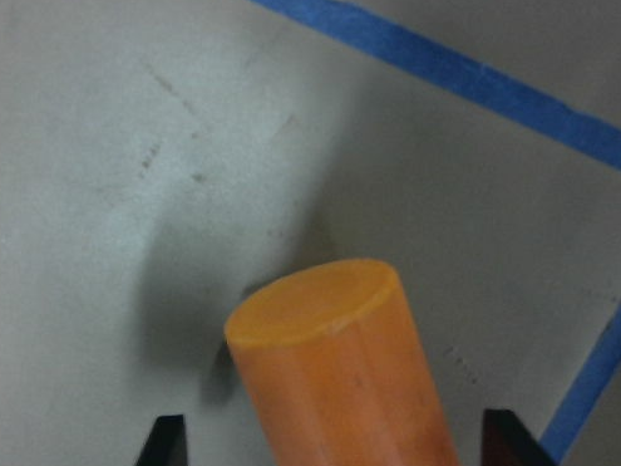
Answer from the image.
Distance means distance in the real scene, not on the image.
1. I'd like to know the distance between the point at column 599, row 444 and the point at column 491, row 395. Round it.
4 cm
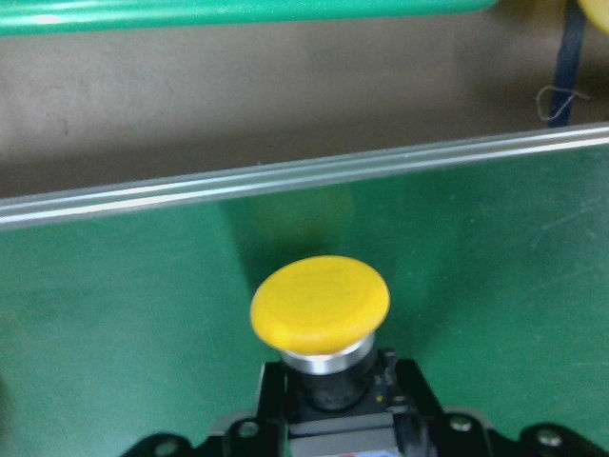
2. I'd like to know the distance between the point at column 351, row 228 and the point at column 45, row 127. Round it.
14 cm
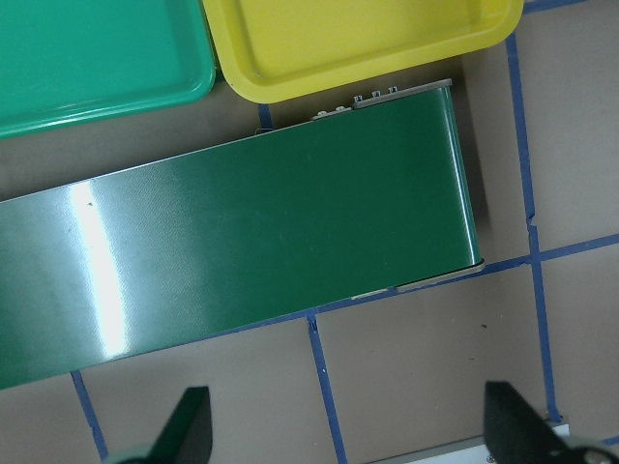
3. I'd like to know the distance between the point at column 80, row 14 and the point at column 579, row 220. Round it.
51 cm
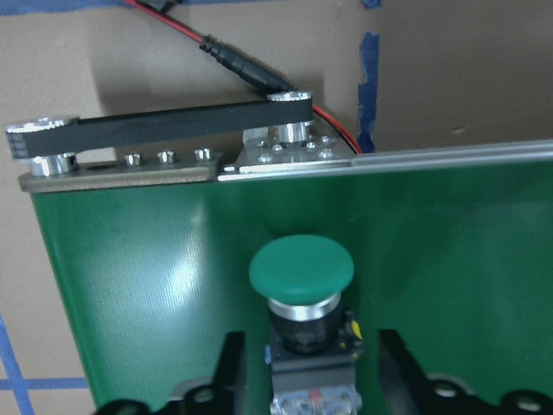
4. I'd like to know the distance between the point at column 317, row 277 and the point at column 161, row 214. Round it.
7 cm
